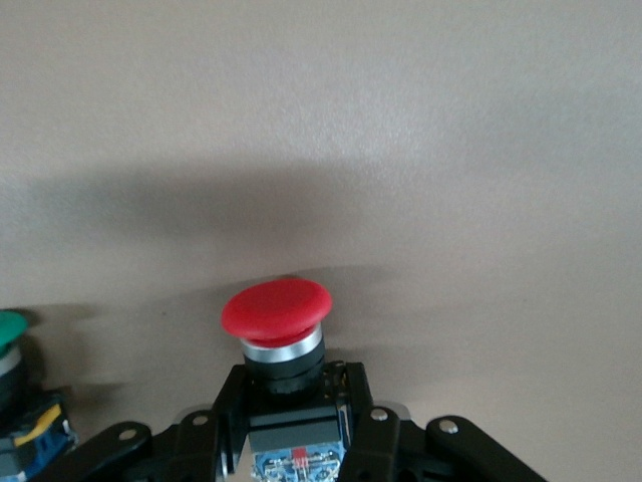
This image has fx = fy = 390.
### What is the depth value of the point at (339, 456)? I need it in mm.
152 mm

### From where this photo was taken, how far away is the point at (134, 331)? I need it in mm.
165 mm

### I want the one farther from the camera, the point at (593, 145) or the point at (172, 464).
the point at (593, 145)

